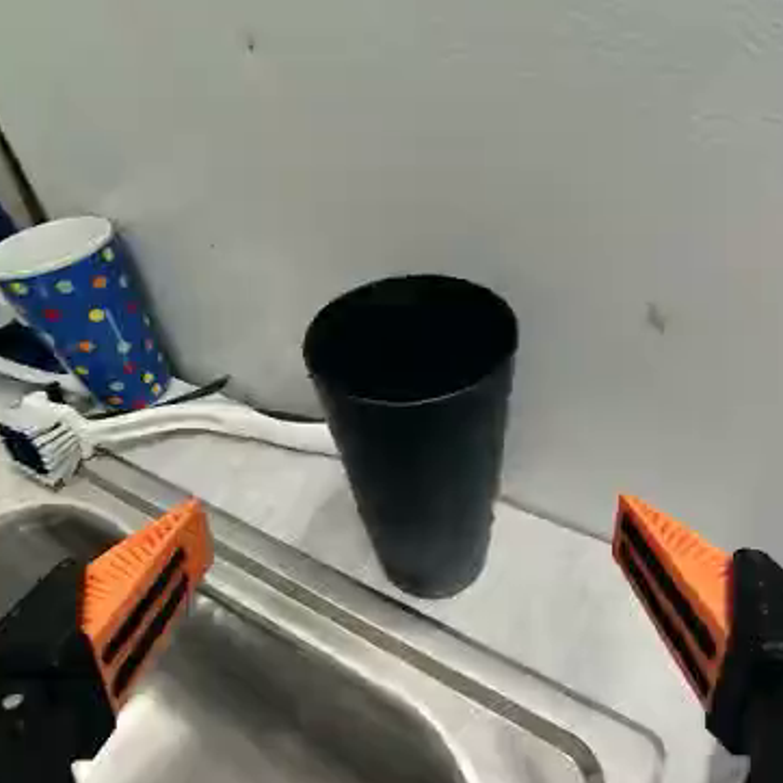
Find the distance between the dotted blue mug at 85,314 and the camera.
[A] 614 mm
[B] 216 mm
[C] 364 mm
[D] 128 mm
C
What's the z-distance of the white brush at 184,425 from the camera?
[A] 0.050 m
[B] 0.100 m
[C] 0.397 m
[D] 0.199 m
C
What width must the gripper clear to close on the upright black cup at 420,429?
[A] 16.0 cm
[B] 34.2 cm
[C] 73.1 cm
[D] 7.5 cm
D
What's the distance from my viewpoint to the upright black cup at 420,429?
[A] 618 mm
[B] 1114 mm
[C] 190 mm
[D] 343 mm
C
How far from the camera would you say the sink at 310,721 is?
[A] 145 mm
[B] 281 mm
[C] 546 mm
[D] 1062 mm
B
